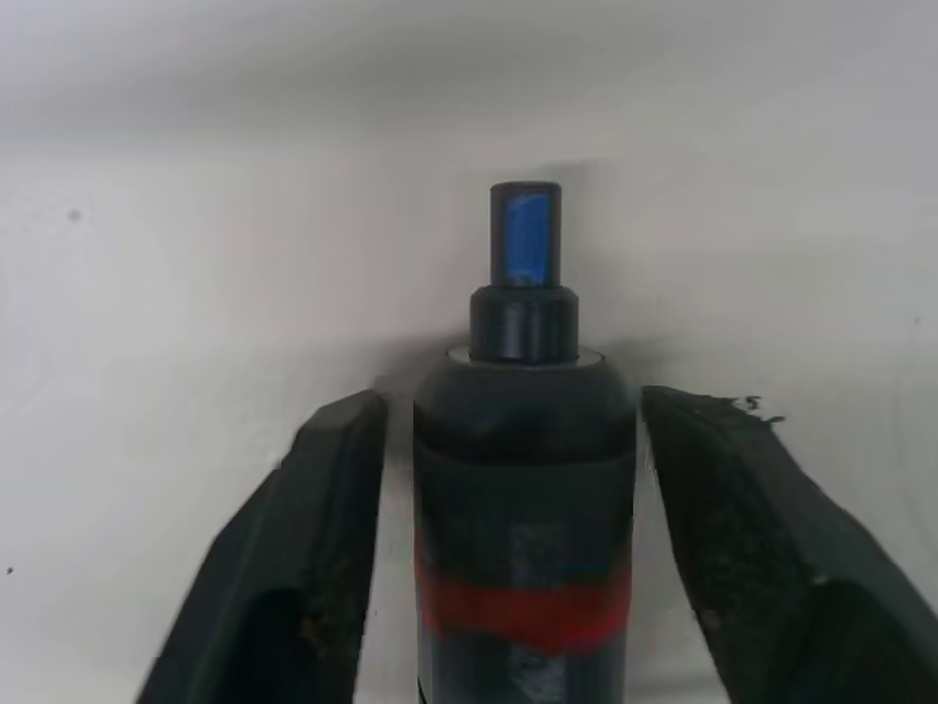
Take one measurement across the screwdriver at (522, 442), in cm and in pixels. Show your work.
True span: about 3.4 cm
Edges: (414, 442), (635, 442)
Apparent span = 635 - 414 = 221 px
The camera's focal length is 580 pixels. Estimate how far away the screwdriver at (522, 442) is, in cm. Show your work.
Distance = focal length * true span / apparent span = 580 * 3.4 / 221 = 8.9 cm
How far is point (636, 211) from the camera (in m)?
0.100
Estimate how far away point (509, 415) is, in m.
0.081
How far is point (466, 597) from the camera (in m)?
0.085
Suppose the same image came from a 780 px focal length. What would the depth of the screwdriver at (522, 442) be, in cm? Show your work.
Distance = focal length * true span / apparent span = 780 * 3.4 / 221 = 12.0 cm
